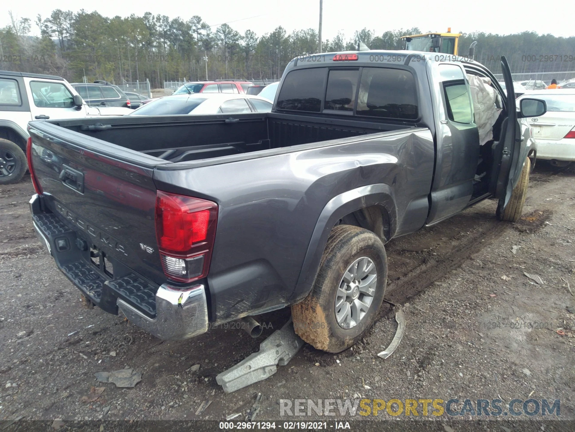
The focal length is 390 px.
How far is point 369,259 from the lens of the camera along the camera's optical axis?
2809 millimetres

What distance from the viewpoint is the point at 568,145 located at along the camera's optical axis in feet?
25.0

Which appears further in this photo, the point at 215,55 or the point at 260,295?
the point at 215,55

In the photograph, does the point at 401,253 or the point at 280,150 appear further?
the point at 401,253

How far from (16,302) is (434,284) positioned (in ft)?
12.5

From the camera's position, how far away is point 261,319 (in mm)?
3238

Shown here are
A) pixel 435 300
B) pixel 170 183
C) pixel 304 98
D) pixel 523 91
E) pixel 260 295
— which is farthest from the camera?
pixel 523 91

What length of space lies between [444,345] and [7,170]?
7961 mm

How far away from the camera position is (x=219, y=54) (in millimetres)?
56906

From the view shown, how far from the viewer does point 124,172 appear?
1.95m

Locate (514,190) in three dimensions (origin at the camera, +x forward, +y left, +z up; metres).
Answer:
(5.10, -2.95, 0.32)

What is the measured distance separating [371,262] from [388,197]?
19.8 inches

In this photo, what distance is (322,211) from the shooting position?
236cm

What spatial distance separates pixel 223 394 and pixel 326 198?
4.52 feet

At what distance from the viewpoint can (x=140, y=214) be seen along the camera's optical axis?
6.37 feet

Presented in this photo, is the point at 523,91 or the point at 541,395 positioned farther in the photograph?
the point at 523,91

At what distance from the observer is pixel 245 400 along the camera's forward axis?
7.91 feet

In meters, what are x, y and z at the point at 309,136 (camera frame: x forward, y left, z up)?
(4.11, -0.23, 0.83)

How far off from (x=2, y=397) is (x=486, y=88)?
522cm

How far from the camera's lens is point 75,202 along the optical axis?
2.49 metres

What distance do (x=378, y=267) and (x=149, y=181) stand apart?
179cm

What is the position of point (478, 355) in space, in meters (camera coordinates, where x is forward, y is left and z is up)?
(2.80, -1.36, -0.99)

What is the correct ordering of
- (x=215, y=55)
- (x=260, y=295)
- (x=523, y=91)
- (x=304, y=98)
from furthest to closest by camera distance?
(x=215, y=55), (x=523, y=91), (x=304, y=98), (x=260, y=295)
